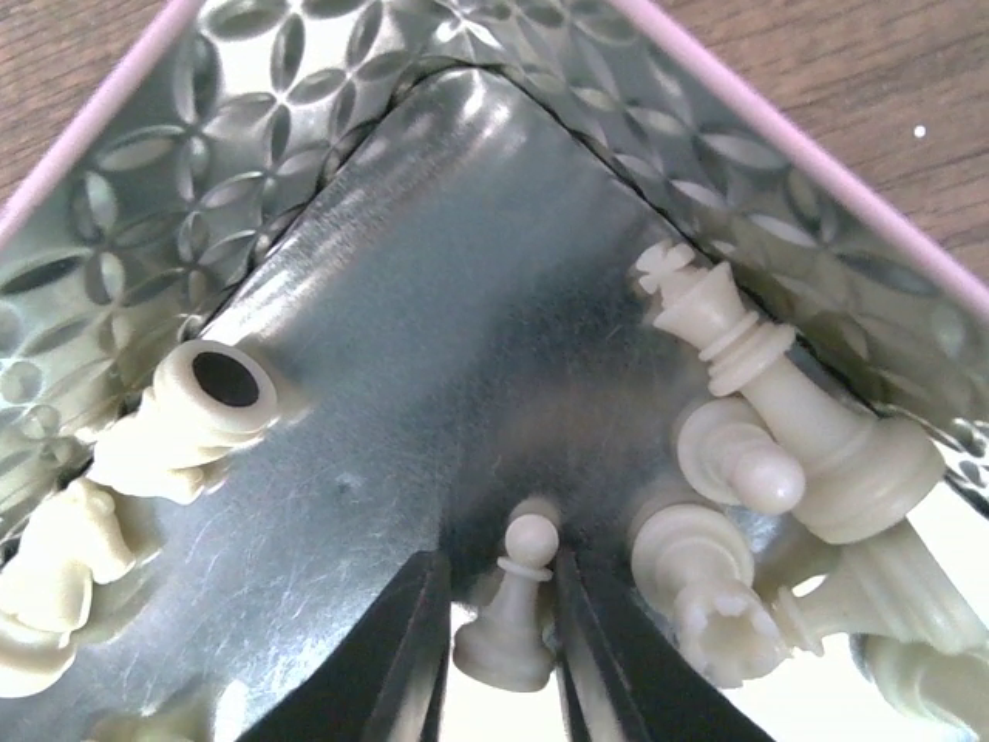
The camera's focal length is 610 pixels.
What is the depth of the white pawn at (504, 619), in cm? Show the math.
Real span ≈ 2.3 cm
Edge pixels: (502, 688), (508, 525)
Span in the image = √((508 - 502)² + (688 - 525)²) = 163 px
Depth = focal length · real span / span in the image = 610 · 2.3 / 163 = 8.6 cm
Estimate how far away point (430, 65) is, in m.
0.092
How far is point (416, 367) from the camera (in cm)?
9.9
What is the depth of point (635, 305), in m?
0.094
